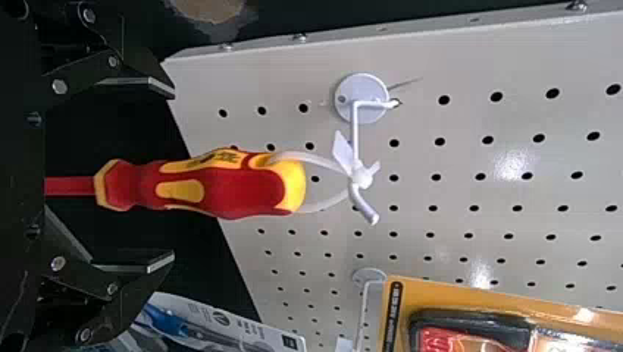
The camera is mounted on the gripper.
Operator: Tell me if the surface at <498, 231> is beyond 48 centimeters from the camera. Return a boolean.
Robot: false
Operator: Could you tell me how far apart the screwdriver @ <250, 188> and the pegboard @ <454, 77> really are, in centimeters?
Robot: 13.5 centimeters
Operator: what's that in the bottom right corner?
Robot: it's a packaged item with orange-yellow backing and something red and black inside.
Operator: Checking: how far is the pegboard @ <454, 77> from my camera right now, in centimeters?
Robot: 18.3 centimeters
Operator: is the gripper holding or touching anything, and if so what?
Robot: looks like a red and yellow screwdriver between its jaws
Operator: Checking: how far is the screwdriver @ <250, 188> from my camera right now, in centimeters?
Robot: 13.3 centimeters
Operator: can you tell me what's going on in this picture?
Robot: a black gripper is around a red and yellow screwdriver that's tied to a white hook on a pegboard, with some packaged items below.
